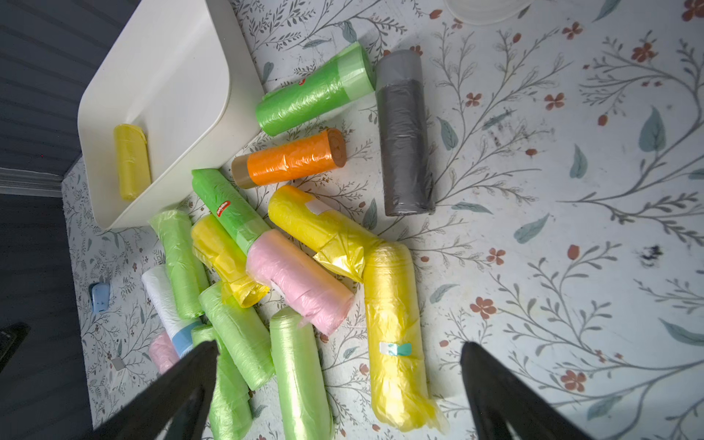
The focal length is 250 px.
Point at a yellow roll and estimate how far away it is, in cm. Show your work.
Location: (216, 249)
Edge pixels: (195, 224), (253, 304)
Span in pixels = √((253 - 195)² + (304 - 224)²) = 99 px
Actual span ≈ 13.1 cm
Depth = focal length · actual span / span in pixels = 250 · 13.1 / 99 = 33.1 cm
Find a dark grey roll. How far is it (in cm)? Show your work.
Location: (407, 175)
Edge pixels: (396, 51), (410, 214)
Span in pixels = √((410 - 396)² + (214 - 51)²) = 164 px
Actual span ≈ 14.6 cm
Depth = focal length · actual span / span in pixels = 250 · 14.6 / 164 = 22.3 cm
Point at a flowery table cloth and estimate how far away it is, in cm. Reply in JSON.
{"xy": [558, 254], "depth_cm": 20.9}
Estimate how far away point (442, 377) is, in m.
0.24
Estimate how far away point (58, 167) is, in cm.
67.3
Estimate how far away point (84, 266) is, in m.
0.60
